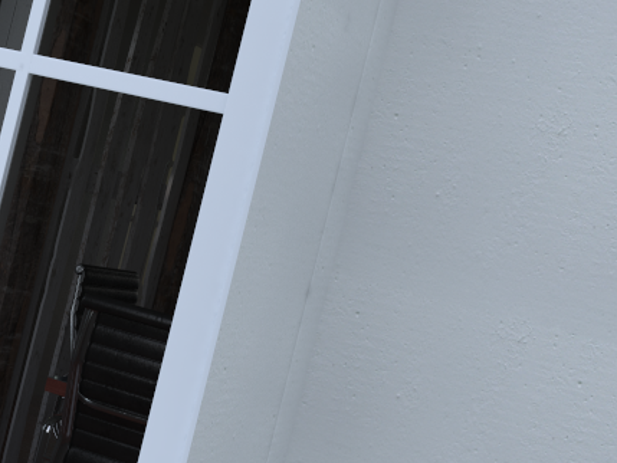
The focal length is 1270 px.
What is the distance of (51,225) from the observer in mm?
4874

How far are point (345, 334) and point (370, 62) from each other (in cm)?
30

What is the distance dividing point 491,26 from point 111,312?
2049 millimetres

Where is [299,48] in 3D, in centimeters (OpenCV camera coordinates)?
(-1, -17, 121)

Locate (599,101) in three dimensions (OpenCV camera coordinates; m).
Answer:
(0.31, -0.14, 1.34)

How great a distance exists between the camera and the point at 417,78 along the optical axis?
1416 mm

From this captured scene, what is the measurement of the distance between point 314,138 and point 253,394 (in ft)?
0.88

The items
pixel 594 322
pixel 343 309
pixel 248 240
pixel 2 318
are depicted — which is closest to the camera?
pixel 248 240

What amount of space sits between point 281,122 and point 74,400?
90.7 inches

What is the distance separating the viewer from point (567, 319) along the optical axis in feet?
4.37

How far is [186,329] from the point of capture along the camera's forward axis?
4.43ft

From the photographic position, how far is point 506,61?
4.54ft

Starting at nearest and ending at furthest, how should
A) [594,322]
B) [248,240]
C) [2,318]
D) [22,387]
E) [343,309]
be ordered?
[248,240], [594,322], [343,309], [2,318], [22,387]

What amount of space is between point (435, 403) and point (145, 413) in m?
2.03

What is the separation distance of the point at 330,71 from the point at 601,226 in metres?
0.33

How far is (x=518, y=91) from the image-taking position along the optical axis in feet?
4.51

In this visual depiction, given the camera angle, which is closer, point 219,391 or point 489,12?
point 219,391

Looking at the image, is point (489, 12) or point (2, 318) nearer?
point (489, 12)

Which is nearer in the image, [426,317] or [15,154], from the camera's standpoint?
[426,317]

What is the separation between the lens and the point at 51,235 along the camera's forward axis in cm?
489

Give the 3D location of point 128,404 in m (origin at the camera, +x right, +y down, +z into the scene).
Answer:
(-0.47, 0.45, 3.31)

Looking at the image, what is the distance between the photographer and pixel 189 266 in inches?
53.4

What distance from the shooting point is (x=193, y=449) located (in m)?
1.19
